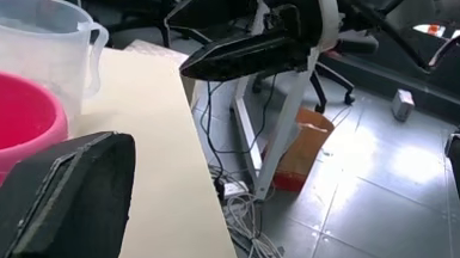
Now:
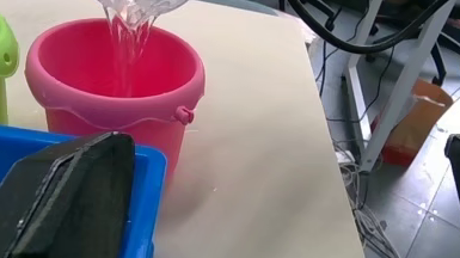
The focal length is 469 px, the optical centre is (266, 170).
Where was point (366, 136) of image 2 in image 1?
[257, 165]
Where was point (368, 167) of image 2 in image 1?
[262, 196]
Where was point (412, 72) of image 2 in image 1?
[295, 101]
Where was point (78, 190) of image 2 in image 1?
on the gripper
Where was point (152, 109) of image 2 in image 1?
[6, 162]
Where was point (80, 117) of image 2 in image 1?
out of view
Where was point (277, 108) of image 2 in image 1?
[155, 148]
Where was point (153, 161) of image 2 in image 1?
hidden
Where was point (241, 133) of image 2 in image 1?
hidden
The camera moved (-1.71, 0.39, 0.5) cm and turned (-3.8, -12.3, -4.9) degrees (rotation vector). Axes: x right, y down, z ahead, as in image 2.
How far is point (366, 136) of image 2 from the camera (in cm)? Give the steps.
Match in image 1: (257, 165)
Lens distortion: small
With the camera's turn undone = (257, 165) rotated by (3.8, 12.3, 4.9) degrees = (361, 137)
Disparity in x = 361 - 366 = -5 px, too small to triangulate
Depth by eye ≈ 147.6 cm
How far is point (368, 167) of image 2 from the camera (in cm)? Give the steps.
Match in image 1: (262, 196)
Lens distortion: small
With the camera's turn undone = (262, 196) rotated by (3.8, 12.3, 4.9) degrees = (363, 169)
Disparity in x = 363 - 368 = -5 px, too small to triangulate
Depth by eye ≈ 145.6 cm
